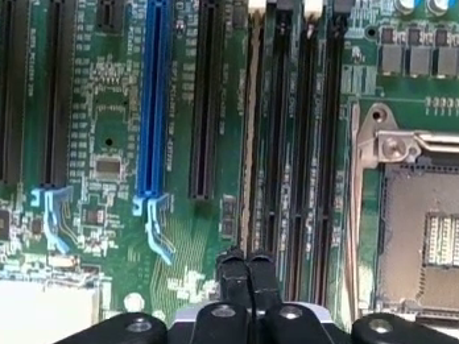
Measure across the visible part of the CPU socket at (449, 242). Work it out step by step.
Real span ≈ 7.1 cm
Opposite edges: (446, 318), (455, 133)
Apparent span = √((455 − 446)² + (318 − 133)²) = 185 px
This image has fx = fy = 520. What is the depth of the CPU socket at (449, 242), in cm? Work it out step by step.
Depth = focal length × real span ÷ apparent span = 520 × 7.1 ÷ 185 = 20.0 cm
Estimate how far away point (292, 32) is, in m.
0.204
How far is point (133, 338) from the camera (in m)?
0.097
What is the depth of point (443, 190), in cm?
19.8
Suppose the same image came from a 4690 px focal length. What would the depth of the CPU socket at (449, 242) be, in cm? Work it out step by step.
Depth = focal length × real span ÷ apparent span = 4690 × 7.1 ÷ 185 = 180.0 cm
